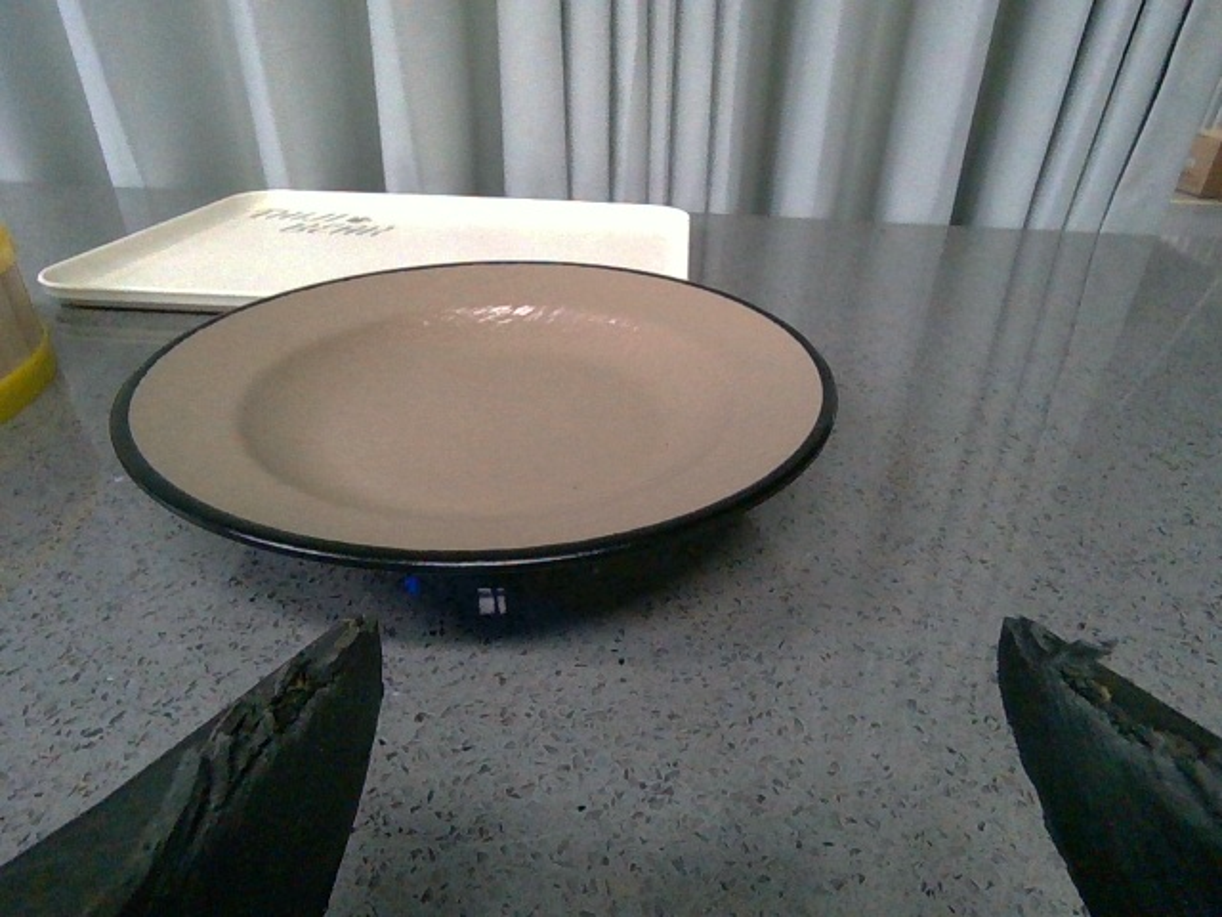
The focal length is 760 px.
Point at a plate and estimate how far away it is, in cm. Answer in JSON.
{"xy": [499, 415], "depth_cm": 28.0}
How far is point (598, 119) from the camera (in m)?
0.647
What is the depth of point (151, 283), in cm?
47.8
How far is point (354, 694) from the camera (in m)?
0.089
